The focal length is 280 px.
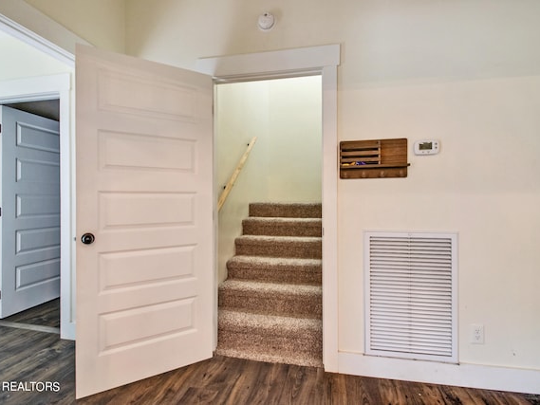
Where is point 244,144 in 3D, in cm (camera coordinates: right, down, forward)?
(-30, -69, 340)

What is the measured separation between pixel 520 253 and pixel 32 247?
14.6 ft

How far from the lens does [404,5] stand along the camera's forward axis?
73.4 inches

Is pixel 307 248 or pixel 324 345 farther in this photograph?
pixel 307 248

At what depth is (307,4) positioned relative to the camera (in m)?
2.00

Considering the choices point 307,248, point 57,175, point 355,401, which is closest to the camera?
point 355,401

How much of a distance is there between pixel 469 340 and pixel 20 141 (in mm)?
4354

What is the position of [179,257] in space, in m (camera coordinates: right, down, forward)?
(-0.63, 0.39, 2.02)

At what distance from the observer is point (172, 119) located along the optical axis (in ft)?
6.52

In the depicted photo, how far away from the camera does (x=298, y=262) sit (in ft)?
8.71

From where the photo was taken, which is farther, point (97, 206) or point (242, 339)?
point (242, 339)

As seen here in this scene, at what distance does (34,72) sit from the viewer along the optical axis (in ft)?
8.26

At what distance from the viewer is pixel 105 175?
1.80 m

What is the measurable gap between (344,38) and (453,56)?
70 cm

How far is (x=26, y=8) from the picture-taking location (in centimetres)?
169

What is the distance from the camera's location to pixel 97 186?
5.83 ft

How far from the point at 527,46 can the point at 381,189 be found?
3.99 feet

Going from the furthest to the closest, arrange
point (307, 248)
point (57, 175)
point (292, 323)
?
point (57, 175), point (307, 248), point (292, 323)

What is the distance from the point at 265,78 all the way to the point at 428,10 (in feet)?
3.80

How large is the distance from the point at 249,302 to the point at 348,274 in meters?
0.94

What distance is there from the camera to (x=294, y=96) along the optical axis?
166 inches

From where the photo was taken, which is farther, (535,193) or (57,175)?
(57,175)

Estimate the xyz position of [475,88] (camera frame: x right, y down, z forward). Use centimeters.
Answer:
(131, -73, 178)
